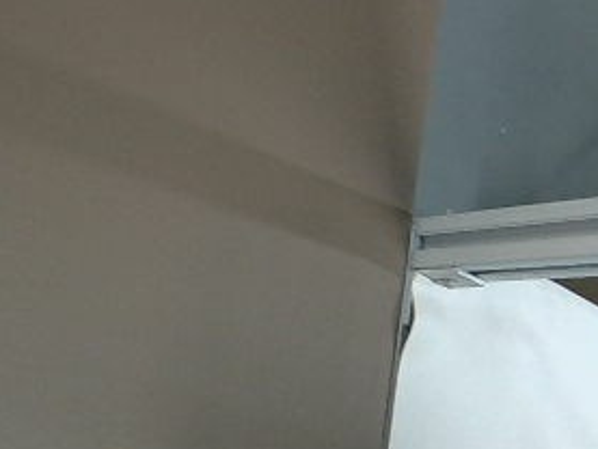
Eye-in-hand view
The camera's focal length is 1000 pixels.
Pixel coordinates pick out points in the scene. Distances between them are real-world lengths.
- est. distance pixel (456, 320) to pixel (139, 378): 0.242 metres
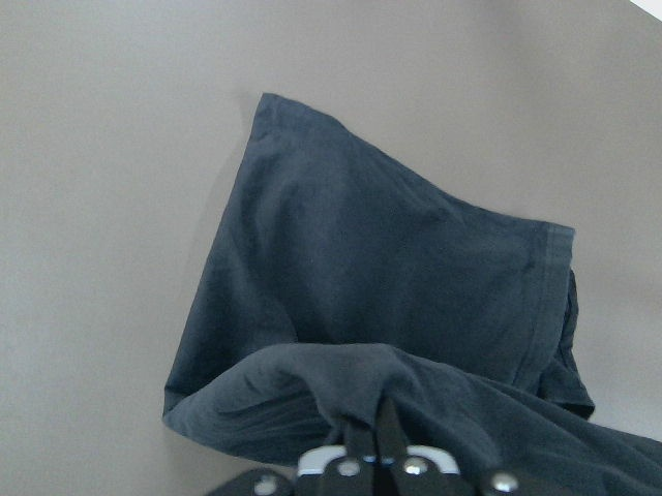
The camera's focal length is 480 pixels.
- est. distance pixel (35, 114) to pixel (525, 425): 0.365 metres
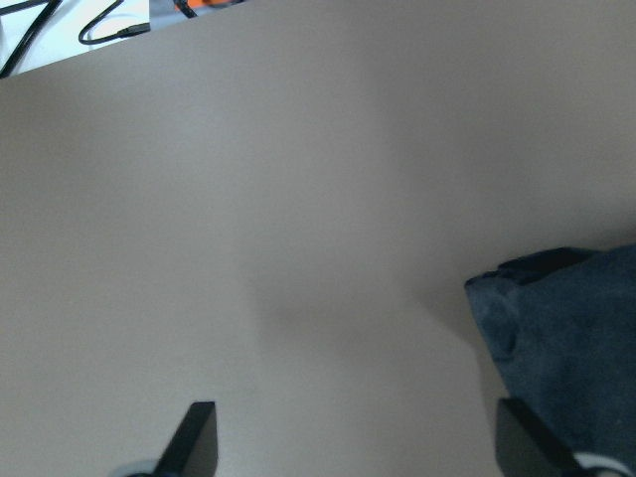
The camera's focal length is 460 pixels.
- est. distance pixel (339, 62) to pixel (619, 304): 0.194 metres
